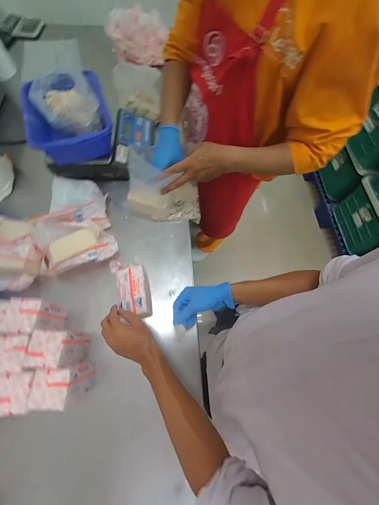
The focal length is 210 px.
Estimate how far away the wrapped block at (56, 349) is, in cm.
45.9
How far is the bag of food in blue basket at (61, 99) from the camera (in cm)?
60.9
